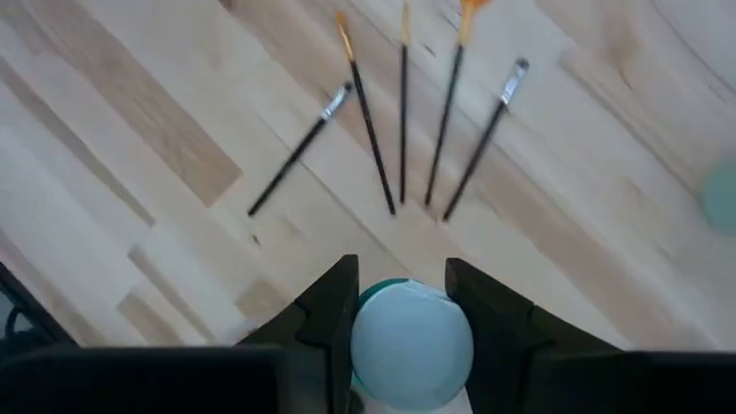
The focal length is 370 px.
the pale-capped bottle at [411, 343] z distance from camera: 3.1 inches
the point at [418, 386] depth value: 3.1 inches
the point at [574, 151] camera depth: 11.6 inches
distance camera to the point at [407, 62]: 12.0 inches
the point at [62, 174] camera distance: 13.6 inches
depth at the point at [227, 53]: 12.7 inches
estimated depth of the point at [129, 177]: 13.3 inches
